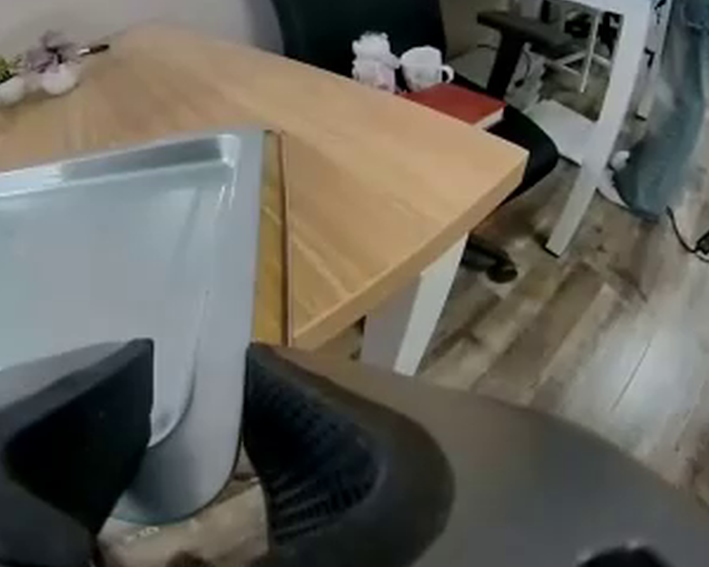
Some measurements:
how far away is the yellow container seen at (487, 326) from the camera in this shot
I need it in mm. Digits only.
yellow container not visible

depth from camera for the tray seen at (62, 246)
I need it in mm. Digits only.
159

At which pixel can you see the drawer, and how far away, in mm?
drawer not visible

